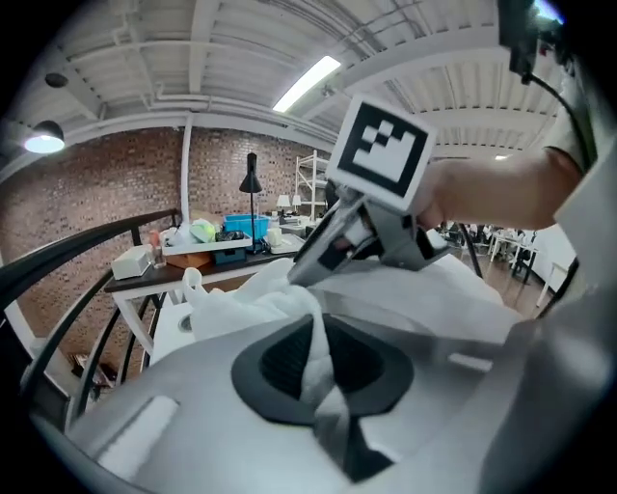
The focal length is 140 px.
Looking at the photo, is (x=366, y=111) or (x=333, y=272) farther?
(x=333, y=272)

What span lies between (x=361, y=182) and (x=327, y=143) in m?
4.01

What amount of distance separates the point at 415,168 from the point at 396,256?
0.275 feet

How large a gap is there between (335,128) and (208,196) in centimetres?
331.5

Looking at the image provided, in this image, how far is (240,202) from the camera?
2.48 meters

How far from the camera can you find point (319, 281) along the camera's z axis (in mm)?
155

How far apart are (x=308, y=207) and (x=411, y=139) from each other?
10.951 ft

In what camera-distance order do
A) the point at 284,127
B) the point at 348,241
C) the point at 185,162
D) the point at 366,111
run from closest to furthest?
the point at 366,111 < the point at 348,241 < the point at 185,162 < the point at 284,127

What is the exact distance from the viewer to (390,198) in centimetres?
10.5

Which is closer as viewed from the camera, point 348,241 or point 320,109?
point 348,241

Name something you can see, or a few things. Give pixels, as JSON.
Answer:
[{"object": "pillowcase", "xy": [246, 300]}]

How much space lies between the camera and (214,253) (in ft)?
1.87

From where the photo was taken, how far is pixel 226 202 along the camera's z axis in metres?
2.33

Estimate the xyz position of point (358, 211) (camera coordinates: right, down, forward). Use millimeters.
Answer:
(42, -29, 130)

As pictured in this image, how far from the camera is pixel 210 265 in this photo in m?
0.57

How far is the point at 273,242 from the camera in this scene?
0.82m

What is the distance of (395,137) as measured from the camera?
91mm

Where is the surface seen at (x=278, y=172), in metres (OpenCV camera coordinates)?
(-0.698, -1.463, 2.775)
